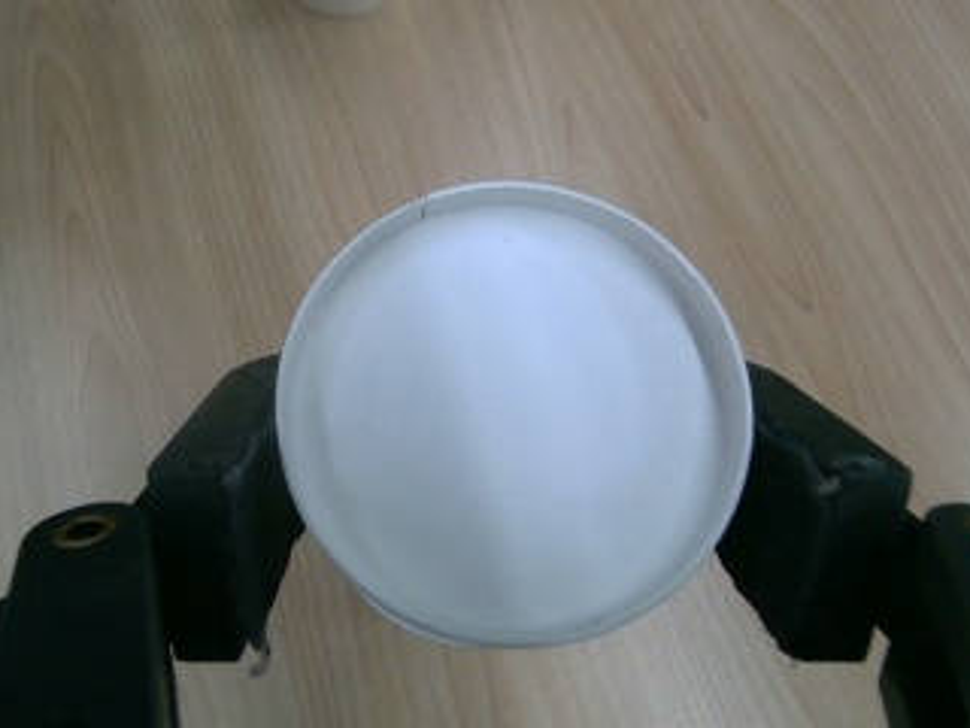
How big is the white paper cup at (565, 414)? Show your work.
True span ~ 5.3 cm
Opposite edges: (277, 414), (750, 414)
Apparent span = 750 - 277 = 473 px
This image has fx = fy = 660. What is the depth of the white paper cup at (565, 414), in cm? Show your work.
Distance from the camera = focal length * true span / apparent span = 660 * 5.3 / 473 = 7.4 cm
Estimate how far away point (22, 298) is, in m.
0.28
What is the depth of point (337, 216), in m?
0.28
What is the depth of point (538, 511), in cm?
7.3
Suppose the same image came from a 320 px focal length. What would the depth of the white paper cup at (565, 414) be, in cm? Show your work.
Distance from the camera = focal length * true span / apparent span = 320 * 5.3 / 473 = 3.6 cm
